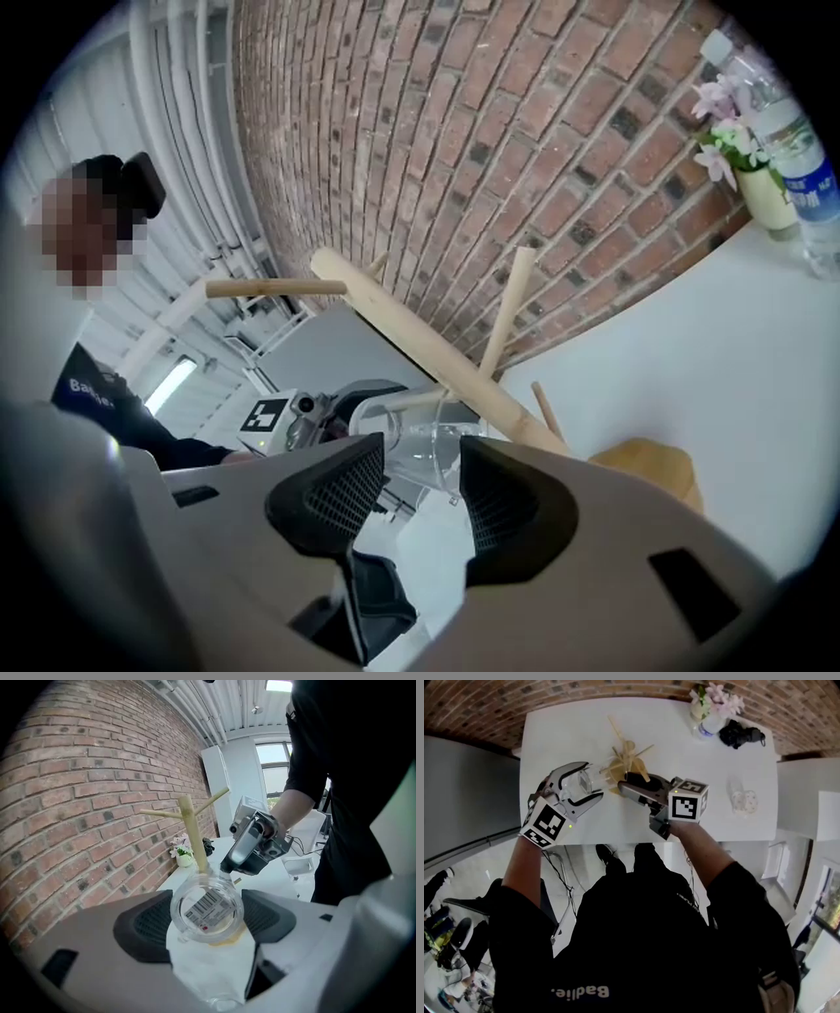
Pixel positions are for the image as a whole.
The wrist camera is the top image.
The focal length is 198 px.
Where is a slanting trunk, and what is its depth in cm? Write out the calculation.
Position in the image: (433, 346)
Opposite edges: (426, 371), (449, 344)
Size in the image = √((449 - 426)² + (371 - 344)²) = 35 px
Physical size ≈ 1.9 cm
Distance = focal length · physical size / size in the image = 198 · 1.9 / 35 = 10.7 cm
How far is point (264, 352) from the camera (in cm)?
128.1
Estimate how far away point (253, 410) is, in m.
0.191
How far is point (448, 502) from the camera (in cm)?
35.9
